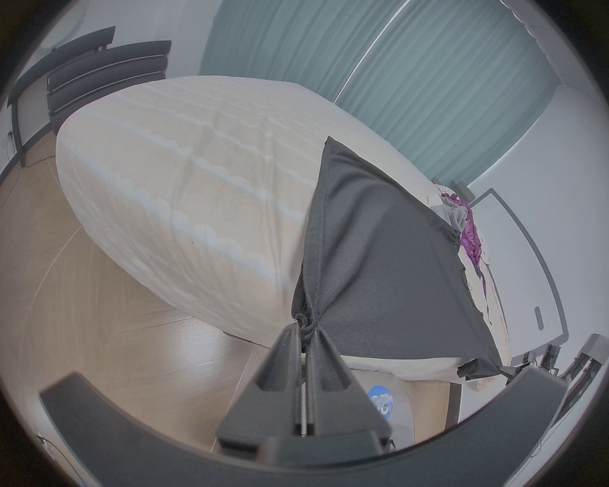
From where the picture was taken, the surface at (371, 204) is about 10 inches away.
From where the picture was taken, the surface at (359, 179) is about 11 inches away.
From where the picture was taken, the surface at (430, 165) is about 56 inches away.
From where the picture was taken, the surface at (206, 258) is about 6 inches away.
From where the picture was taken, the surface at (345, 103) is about 49 inches away.
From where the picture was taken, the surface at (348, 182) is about 10 inches away.
